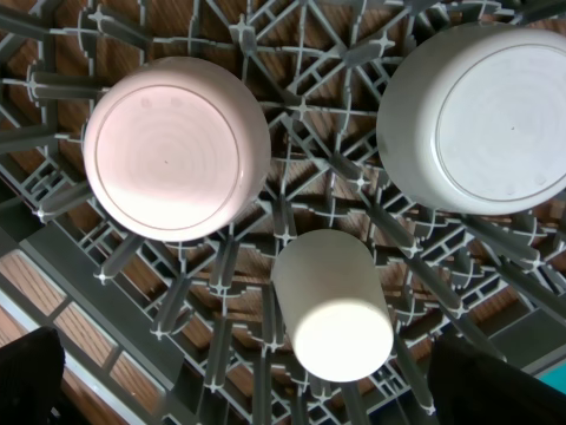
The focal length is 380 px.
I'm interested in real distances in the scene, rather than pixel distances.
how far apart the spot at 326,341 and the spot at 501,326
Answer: about 20.6 cm
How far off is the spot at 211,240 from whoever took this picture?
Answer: about 30.9 cm
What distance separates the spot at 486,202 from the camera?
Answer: about 22.8 cm
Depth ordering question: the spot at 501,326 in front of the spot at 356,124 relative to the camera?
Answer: no
